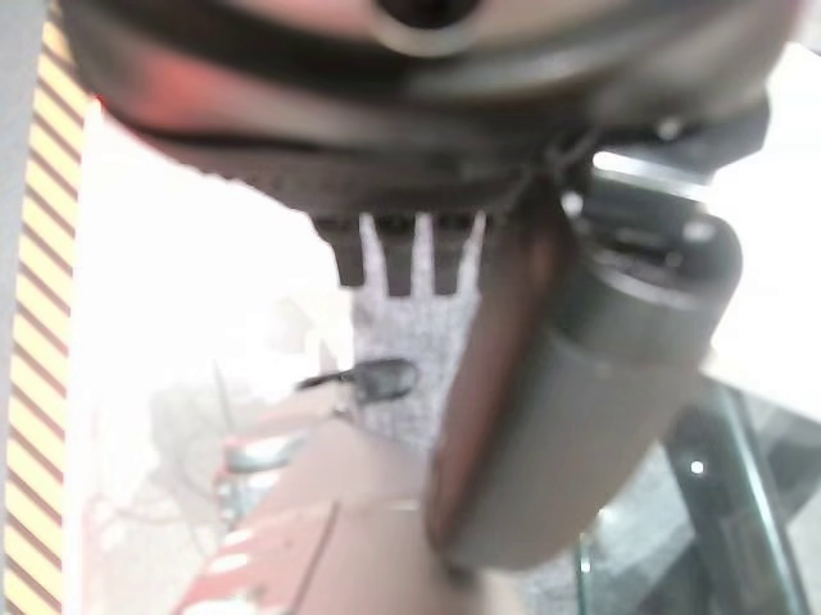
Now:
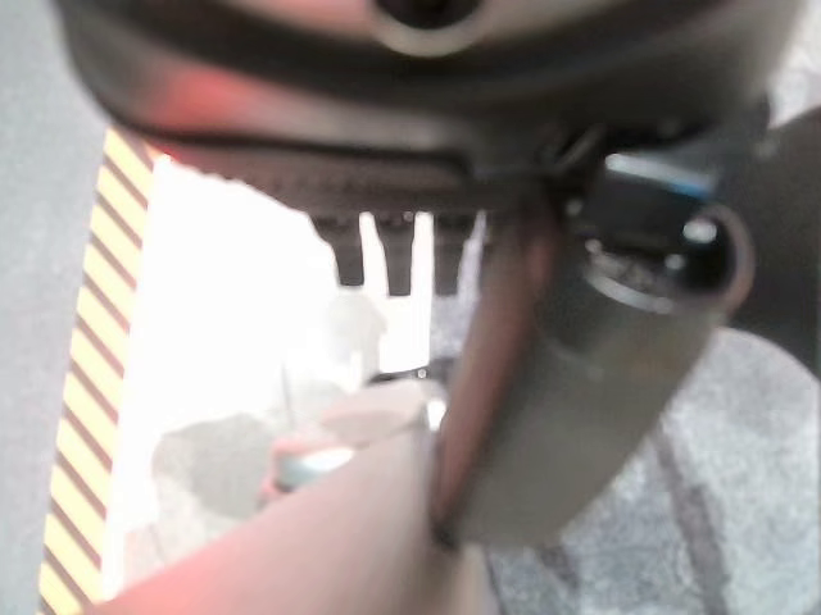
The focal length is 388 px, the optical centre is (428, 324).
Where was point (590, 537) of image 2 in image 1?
hidden
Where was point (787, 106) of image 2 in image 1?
hidden
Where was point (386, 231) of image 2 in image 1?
on the gripper
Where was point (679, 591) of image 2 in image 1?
hidden
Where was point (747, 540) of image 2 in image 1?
hidden
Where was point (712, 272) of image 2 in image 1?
on the gripper
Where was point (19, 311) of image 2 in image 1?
out of view
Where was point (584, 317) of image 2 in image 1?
on the gripper
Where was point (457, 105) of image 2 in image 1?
on the gripper
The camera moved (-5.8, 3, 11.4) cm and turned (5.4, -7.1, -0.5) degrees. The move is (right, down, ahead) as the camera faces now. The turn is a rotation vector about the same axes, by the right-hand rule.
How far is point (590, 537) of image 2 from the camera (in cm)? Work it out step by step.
In image 1: hidden, so can't triangulate
Depth by eye ≈ 50.1 cm
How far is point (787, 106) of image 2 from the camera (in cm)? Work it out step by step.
In image 1: hidden, so can't triangulate
Depth by eye ≈ 62.1 cm
